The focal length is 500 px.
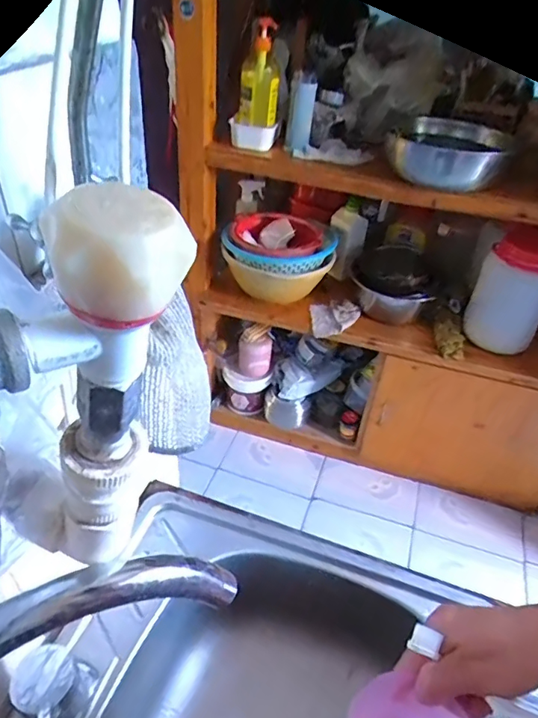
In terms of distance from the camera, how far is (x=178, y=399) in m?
0.267

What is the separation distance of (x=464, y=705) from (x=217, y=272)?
108.1 cm

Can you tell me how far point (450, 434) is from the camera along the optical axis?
52.57 inches

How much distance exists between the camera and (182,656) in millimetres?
572

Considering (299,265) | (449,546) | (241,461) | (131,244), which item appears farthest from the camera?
(241,461)

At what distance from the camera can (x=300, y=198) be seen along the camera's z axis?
130.6cm

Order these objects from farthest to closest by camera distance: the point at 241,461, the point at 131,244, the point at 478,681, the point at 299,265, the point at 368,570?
1. the point at 241,461
2. the point at 299,265
3. the point at 368,570
4. the point at 478,681
5. the point at 131,244

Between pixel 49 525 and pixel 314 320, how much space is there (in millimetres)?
1019

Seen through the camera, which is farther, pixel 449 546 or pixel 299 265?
pixel 449 546

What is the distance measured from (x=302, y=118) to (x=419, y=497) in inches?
40.65

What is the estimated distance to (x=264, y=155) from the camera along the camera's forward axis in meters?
1.081

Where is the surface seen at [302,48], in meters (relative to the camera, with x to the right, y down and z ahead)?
(0.070, -0.648, 1.045)

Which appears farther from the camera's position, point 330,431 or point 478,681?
point 330,431

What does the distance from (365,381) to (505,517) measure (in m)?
0.542

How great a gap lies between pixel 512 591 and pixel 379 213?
1.030 metres

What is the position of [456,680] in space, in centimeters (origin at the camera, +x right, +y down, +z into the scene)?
(12.4, 21.3, 33.0)

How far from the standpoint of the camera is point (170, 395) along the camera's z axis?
0.866ft

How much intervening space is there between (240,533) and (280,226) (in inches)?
34.07

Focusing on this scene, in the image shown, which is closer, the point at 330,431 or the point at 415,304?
the point at 415,304

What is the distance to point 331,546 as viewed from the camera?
1.830 feet

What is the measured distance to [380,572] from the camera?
1.774 ft

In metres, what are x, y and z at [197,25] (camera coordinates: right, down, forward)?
(-0.138, -0.642, 0.962)

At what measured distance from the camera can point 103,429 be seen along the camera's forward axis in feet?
0.682
